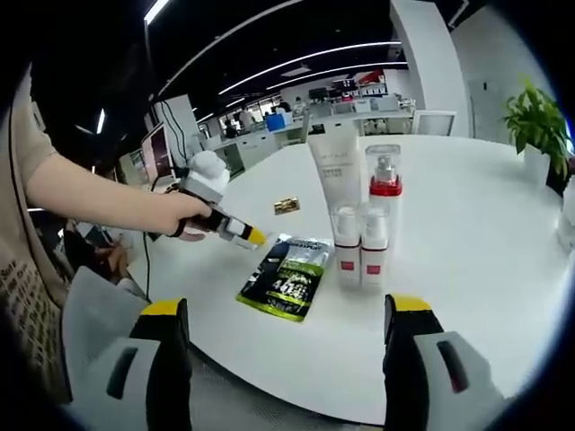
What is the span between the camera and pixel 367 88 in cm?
372.9

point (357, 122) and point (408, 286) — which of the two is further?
point (357, 122)

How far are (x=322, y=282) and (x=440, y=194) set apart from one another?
35.2 cm

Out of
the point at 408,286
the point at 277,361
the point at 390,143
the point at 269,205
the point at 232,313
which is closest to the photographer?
the point at 277,361

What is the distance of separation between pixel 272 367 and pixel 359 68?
19.039 ft

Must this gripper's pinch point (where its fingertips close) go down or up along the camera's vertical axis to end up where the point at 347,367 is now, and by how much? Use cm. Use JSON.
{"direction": "down", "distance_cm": 10.4}

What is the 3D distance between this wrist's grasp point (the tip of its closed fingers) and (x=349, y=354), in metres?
0.115

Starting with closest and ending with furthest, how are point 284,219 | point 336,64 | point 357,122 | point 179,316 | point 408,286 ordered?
point 179,316, point 408,286, point 284,219, point 357,122, point 336,64

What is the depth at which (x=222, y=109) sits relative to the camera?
15.771 feet

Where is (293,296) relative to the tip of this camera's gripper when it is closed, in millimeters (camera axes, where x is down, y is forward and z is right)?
(58, 118, -1)

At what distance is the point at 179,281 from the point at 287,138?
2848 millimetres

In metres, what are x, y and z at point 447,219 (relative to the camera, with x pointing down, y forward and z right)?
(0.008, 0.265, 0.313)

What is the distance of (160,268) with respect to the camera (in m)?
0.399

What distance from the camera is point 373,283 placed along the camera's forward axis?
20.0cm

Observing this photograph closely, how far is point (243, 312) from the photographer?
0.802 feet

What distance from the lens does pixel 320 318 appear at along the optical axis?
20.8cm

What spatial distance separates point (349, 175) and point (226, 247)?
30.8cm

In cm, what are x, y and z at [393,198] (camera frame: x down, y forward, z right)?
(-1.8, 17.8, 11.5)

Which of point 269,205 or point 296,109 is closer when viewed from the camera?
point 269,205

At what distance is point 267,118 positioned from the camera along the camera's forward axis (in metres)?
2.796

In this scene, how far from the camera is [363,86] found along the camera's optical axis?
3.739m

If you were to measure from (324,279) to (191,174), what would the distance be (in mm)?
257

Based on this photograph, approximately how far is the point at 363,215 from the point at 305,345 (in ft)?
0.523

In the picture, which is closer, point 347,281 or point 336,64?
point 347,281

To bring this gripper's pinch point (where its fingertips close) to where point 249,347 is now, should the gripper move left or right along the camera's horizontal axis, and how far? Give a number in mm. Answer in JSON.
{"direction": "left", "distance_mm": 57}

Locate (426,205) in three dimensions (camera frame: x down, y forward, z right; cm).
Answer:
(-2.2, 32.3, 30.1)

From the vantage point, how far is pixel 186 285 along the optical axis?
0.323m
